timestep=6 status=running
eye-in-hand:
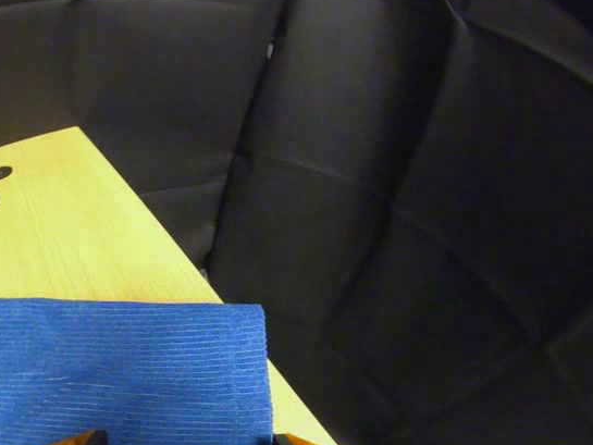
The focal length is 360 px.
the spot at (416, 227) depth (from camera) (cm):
46.4
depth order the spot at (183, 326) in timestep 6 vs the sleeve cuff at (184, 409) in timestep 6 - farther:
spot at (183, 326) in timestep 6
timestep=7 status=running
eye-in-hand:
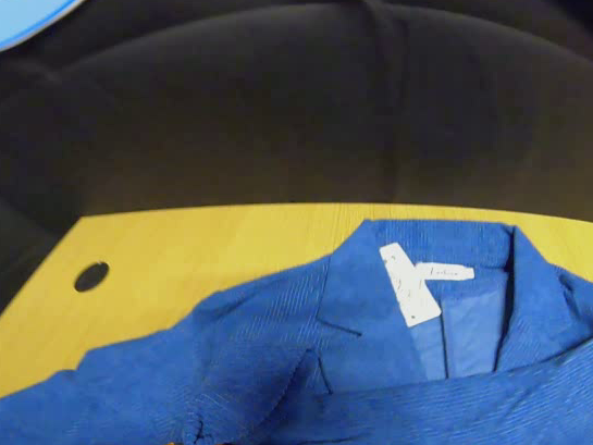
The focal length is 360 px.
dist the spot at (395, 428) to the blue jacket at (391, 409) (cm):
1.5
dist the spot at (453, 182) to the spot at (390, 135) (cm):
9.1
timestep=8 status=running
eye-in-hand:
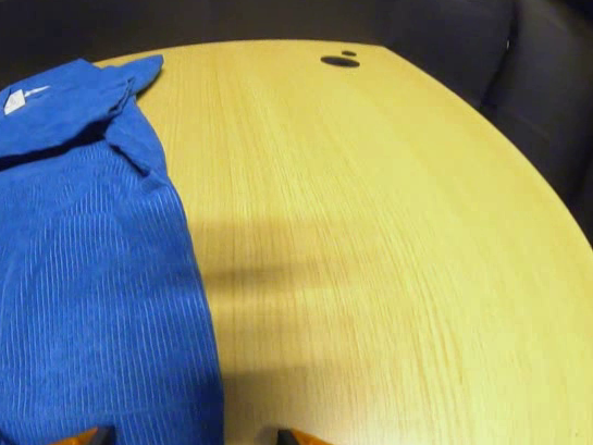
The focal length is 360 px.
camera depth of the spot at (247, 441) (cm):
12.7
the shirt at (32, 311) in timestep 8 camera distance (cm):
14.9
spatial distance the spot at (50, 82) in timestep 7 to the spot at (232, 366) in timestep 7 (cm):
40.8
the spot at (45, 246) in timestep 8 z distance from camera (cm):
18.6
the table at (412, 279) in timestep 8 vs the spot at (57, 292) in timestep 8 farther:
table at (412, 279) in timestep 8
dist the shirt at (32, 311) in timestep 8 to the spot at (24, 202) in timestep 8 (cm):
12.6
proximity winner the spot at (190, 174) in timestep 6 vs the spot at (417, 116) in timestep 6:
spot at (417, 116) in timestep 6
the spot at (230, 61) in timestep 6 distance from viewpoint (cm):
46.9
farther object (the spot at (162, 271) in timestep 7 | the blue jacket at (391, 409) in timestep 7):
spot at (162, 271) in timestep 7
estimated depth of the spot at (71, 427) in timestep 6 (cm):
9.9
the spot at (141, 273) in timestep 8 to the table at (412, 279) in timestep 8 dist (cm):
16.1
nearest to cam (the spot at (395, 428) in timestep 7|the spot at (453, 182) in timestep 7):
spot at (395, 428) in timestep 7
